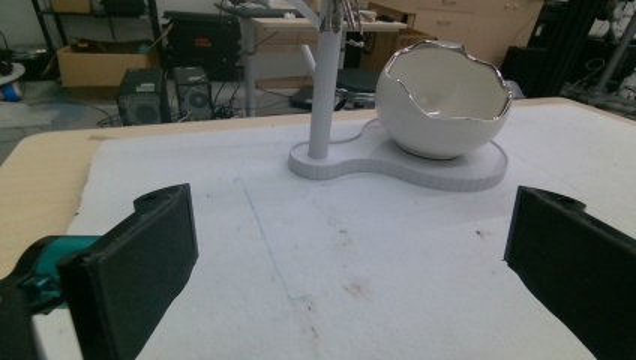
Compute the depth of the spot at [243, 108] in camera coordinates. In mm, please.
Relative to the camera, the spot at [243, 108] sits at a depth of 2083 mm.
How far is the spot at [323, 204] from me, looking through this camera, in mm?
The spot at [323, 204] lies at roughly 286 mm from the camera.
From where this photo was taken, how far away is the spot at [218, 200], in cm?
The spot at [218, 200] has a depth from the camera of 27.8 cm.
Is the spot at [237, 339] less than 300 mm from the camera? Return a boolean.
true
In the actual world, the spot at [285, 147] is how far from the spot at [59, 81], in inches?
A straight line from the spot at [285, 147] to the spot at [59, 81] would be 108.5 in long.
